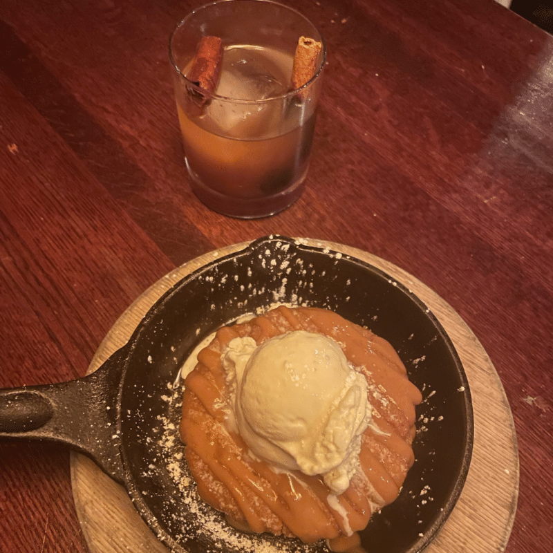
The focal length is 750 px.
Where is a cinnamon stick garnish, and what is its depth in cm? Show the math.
Pixel: (206, 68)
Opposite edges: (198, 105), (212, 36)
Size in pixels = sqrt((212 - 198)**2 + (105 - 36)**2) = 70 px
Actual size ~ 3.5 cm
Distance from the camera = focal length * actual size / size in pixels = 750 * 3.5 / 70 = 37.5 cm
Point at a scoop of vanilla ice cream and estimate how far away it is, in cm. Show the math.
Pixel: (299, 404)
Opposite edges: (242, 339), (354, 471)
Size in pixels = sqrt((354 - 242)**2 + (471 - 339)**2) = 173 px
Actual size ~ 7.6 cm
Distance from the camera = focal length * actual size / size in pixels = 750 * 7.6 / 173 = 32.9 cm
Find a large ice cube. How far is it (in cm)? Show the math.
Pixel: (249, 92)
Opposite edges: (236, 137), (263, 50)
Size in pixels = sqrt((263 - 236)**2 + (137 - 50)**2) = 91 px
Actual size ~ 4.7 cm
Distance from the camera = focal length * actual size / size in pixels = 750 * 4.7 / 91 = 38.7 cm
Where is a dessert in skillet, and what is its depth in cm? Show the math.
Pixel: (298, 424)
Opposite edges: (191, 372), (404, 474)
Size in pixels = sqrt((404 - 191)**2 + (474 - 372)**2) = 236 px
Actual size ~ 10.7 cm
Distance from the camera = focal length * actual size / size in pixels = 750 * 10.7 / 236 = 34.0 cm
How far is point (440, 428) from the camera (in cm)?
35.2
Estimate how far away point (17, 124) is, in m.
0.464
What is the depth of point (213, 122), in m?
0.374
